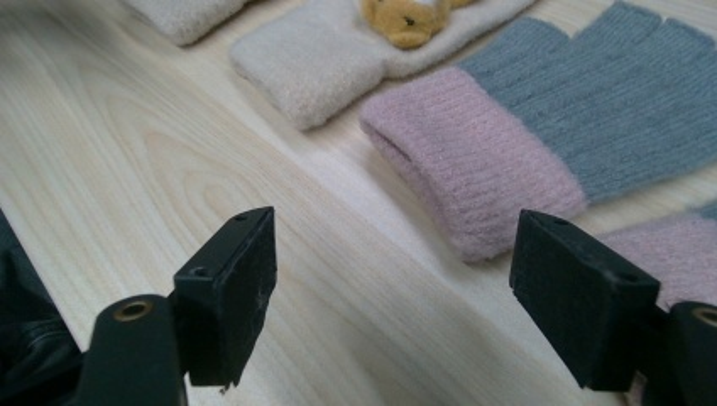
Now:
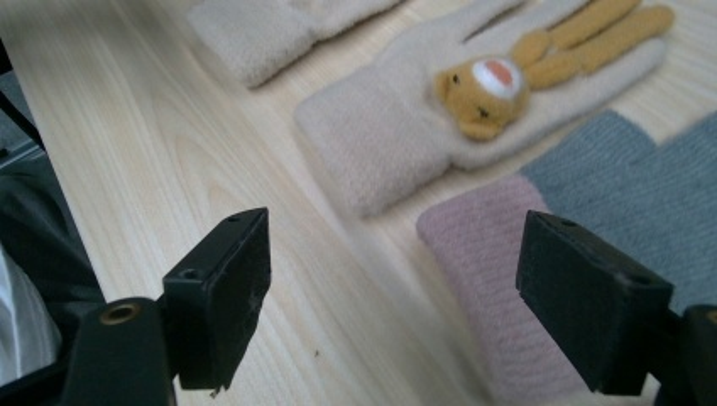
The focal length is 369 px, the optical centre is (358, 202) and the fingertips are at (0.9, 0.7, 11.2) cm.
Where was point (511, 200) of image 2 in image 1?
[446, 84]
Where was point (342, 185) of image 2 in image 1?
[282, 98]
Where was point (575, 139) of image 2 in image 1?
[498, 40]
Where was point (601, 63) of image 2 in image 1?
out of view
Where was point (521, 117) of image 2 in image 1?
[446, 27]
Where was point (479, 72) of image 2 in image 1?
out of view
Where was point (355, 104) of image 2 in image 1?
[288, 33]
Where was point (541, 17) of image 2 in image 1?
out of view
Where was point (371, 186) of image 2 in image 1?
[310, 94]
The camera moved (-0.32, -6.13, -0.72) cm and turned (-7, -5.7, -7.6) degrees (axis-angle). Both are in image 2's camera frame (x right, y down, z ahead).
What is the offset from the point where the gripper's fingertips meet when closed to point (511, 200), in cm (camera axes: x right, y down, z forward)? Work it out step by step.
In image 1: (446, 84)
Lens distortion: small
With the camera's turn undone = (446, 84) rotated by (7, 5.7, 7.6) degrees = (510, 44)
Disparity in y = 44 - 200 = -156 px
Pixels from centre = 44 - 202 = -158 px
Depth = (focal length * move down - pixels from centre * move ahead) / disparity = (369 * (-6.13) - (-158) * (-0.72)) / (-156) = (-2261.97 - 113.76) / (-156) = -2375.73 / (-156) = 15.2 cm
Right of the camera = (x - centre x) * depth / focal length = (511 - 358) * 15.2 / 369 = 6.3 cm
Down from the camera = (y - centre y) * depth / focal length = (200 - 202) * 15.2 / 369 = -0.1 cm
Offset = (right, down, depth) - fingertips = (6.3, -0.1, 15.2) - (0.9, 0.7, 11.2) = (5.4, -0.8, 4.0) cm
Is that point where the fingertips would close? no
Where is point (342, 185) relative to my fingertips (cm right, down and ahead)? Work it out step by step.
In image 1: (282, 98)
Lens distortion: small
With the camera's turn undone = (282, 98) rotated by (7, 5.7, 7.6) degrees = (335, 42)
Disparity in y = 42 - 185 = -143 px
Pixels from centre = 42 - 202 = -160 px
Depth = (focal length * move down - pixels from centre * move ahead) / disparity = (369 * (-6.13) - (-160) * (-0.72)) / (-143) = (-2261.97 - 115.2) / (-143) = -2377.17 / (-143) = 16.6 cm
Right of the camera = (x - centre x) * depth / focal length = (342 - 358) * 16.6 / 369 = -0.7 cm
Down from the camera = (y - centre y) * depth / focal length = (185 - 202) * 16.6 / 369 = -0.8 cm
Offset = (right, down, depth) - fingertips = (-0.7, -0.8, 16.6) - (0.9, 0.7, 11.2) = (-1.6, -1.5, 5.4) cm
Is that point where the fingertips would close? no
